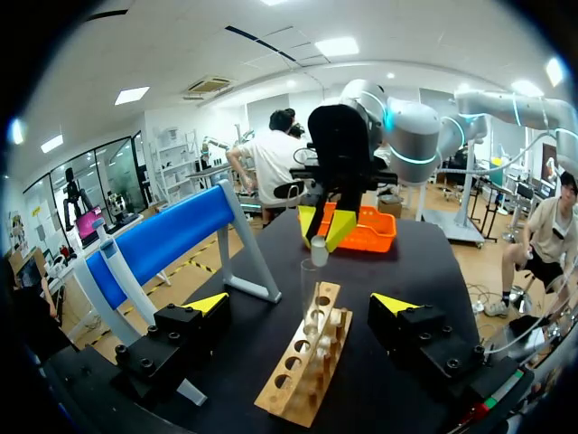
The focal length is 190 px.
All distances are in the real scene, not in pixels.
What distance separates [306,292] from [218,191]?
22.8 cm

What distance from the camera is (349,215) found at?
0.580ft

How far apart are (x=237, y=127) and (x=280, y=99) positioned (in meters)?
3.170

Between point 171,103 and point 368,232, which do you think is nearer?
point 368,232

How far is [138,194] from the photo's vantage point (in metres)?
4.023

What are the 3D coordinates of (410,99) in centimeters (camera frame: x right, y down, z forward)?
(291.9, -329.6, 353.1)

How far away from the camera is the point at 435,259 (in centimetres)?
45.4

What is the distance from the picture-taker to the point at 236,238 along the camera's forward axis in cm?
232.1

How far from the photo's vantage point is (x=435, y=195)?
3103 millimetres

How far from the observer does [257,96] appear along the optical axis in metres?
4.617

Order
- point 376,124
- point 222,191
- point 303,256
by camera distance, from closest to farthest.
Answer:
point 376,124 < point 222,191 < point 303,256

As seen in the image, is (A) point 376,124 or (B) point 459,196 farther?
(B) point 459,196

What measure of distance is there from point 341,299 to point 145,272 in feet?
1.234

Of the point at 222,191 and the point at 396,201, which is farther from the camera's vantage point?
the point at 396,201

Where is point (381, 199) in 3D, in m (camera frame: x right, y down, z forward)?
(1.012, -0.321, 2.160)

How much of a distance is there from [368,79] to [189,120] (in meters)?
4.673

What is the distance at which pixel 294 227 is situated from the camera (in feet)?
2.383

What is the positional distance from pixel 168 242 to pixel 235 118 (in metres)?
6.550

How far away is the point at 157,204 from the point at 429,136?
5162 mm

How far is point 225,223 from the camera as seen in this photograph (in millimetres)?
319

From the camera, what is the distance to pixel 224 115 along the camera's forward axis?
4.979 m

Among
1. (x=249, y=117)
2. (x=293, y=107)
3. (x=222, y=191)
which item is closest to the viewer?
(x=222, y=191)

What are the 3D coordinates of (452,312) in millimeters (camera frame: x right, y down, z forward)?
(344, 192, 289)
